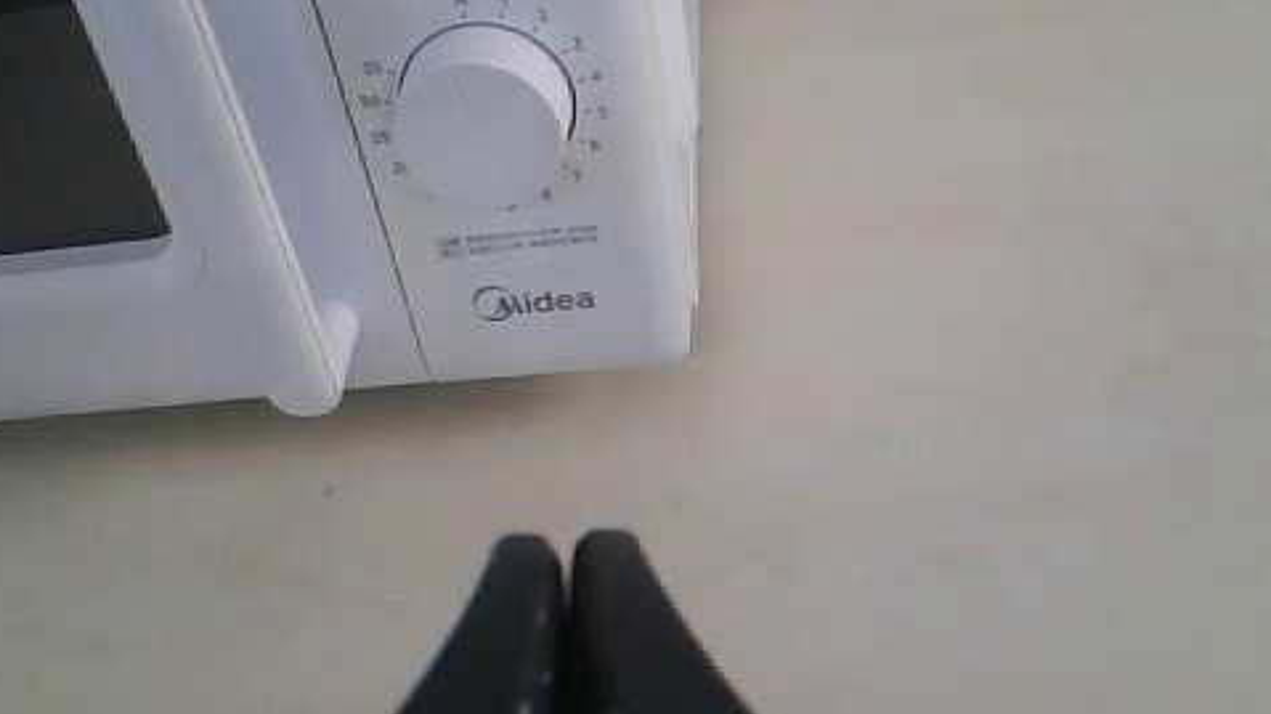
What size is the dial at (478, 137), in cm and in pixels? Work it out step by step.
Actual span ≈ 5.0 cm
Edge pixels: (464, 212), (499, 29)
Span in the image = √((499 − 464)² + (212 − 29)²) = 186 px
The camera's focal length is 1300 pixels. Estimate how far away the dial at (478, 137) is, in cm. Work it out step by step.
Distance = focal length × actual span / span in the image = 1300 × 5.0 / 186 = 34.9 cm
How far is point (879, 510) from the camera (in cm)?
35.1
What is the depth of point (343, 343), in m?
0.37
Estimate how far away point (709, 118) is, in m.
0.54
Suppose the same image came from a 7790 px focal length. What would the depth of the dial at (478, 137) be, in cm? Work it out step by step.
Distance = focal length × actual span / span in the image = 7790 × 5.0 / 186 = 209.4 cm
